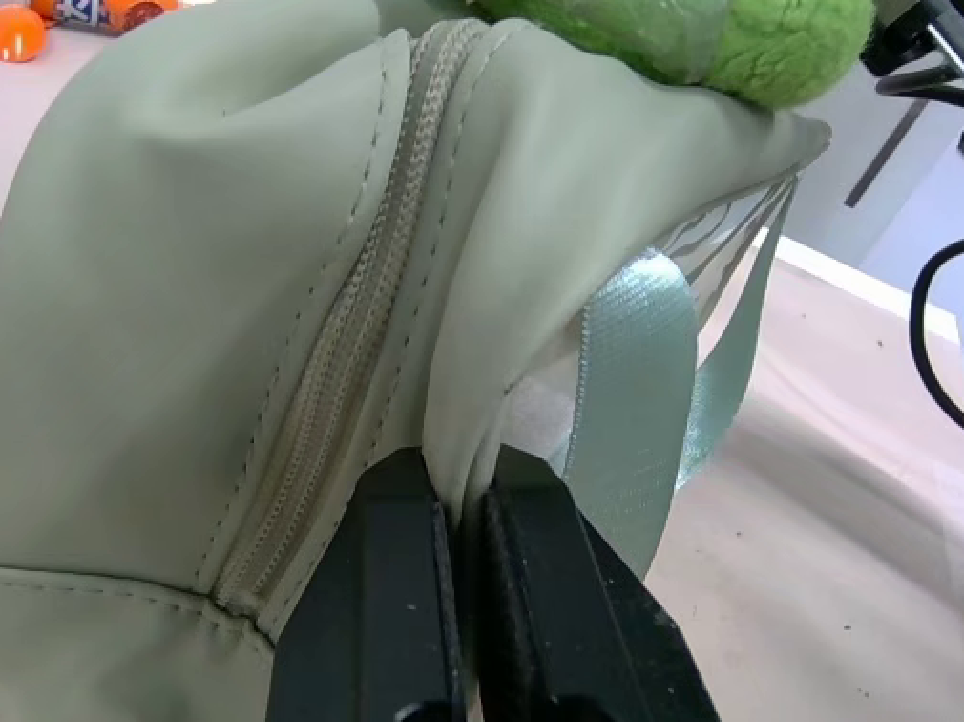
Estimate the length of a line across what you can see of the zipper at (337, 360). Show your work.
True span ~ 8.7 cm
Opposite edges: (246, 612), (462, 22)
Apparent span = sqrt((462 - 246)**2 + (612 - 22)**2) = 628 px
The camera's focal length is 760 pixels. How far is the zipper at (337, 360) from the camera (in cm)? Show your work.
Depth = focal length * true span / apparent span = 760 * 8.7 / 628 = 10.5 cm
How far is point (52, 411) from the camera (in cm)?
10.4
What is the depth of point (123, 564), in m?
0.11
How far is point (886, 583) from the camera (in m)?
0.32
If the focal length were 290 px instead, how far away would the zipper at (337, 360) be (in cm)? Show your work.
Depth = focal length * true span / apparent span = 290 * 8.7 / 628 = 4.0 cm
